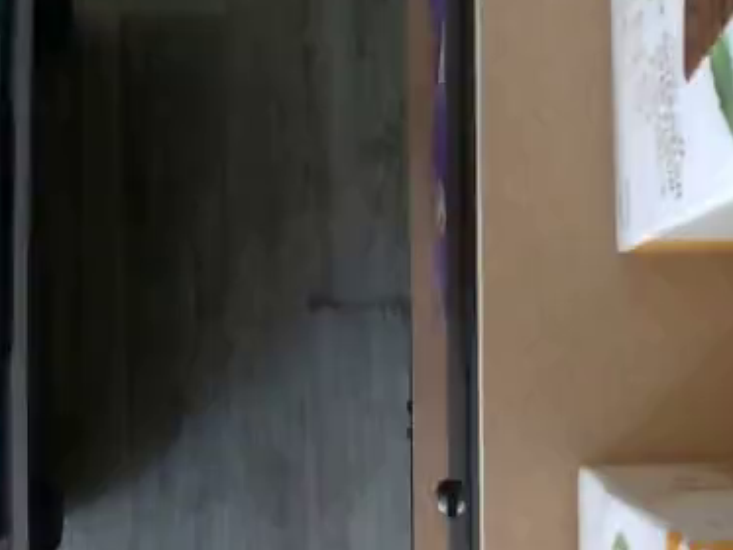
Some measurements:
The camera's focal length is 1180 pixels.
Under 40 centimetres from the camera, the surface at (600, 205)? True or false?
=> true
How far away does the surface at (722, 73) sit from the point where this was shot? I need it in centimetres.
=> 16.3 centimetres
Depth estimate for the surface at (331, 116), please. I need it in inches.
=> 39.8 inches
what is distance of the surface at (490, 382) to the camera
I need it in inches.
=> 9.8 inches
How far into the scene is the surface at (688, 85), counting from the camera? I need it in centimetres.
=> 18.1 centimetres
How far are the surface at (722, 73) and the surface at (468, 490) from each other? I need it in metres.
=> 0.135 metres
